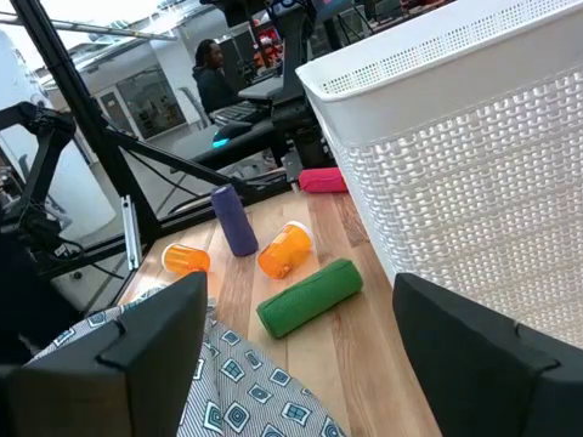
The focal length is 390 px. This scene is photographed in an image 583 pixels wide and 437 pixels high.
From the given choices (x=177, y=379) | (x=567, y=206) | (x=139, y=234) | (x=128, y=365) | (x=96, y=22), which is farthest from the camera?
(x=96, y=22)

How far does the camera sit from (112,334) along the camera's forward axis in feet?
0.221

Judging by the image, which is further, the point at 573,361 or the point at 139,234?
the point at 139,234

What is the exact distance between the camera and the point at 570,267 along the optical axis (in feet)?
0.705

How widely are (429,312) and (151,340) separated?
0.059m

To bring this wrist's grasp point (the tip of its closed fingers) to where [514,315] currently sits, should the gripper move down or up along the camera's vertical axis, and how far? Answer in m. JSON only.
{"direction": "down", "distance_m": 0.035}

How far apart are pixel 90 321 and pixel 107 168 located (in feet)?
1.599

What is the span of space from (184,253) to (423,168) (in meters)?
0.471

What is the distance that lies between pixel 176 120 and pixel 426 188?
5194 millimetres

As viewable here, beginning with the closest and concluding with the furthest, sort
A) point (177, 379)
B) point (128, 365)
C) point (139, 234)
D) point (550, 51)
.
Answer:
1. point (128, 365)
2. point (177, 379)
3. point (550, 51)
4. point (139, 234)

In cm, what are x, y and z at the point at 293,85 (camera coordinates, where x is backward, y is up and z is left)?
(-72.8, 24.4, -0.2)

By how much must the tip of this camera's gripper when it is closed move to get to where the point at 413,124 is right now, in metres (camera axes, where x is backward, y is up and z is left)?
(-0.063, 0.060, -0.049)

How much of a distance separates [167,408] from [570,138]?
0.194m

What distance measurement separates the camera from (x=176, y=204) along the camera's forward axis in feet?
3.105

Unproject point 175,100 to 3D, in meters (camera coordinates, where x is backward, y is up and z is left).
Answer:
(-4.952, 1.513, 1.489)

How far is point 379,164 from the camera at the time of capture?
0.180 meters

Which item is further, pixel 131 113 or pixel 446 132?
pixel 131 113

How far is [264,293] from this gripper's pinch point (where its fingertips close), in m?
0.375

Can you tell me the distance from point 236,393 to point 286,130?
0.553 m

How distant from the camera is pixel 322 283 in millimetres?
396

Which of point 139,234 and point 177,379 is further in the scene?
point 139,234

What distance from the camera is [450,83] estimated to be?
0.539 feet

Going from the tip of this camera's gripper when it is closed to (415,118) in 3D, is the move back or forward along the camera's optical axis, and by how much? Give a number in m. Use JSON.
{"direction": "forward", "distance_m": 0.062}

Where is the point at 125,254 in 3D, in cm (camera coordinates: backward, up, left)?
(-81.4, -7.6, 35.3)

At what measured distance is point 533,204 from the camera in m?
0.195

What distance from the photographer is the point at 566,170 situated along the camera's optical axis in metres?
0.188

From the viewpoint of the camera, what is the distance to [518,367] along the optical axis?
63 mm
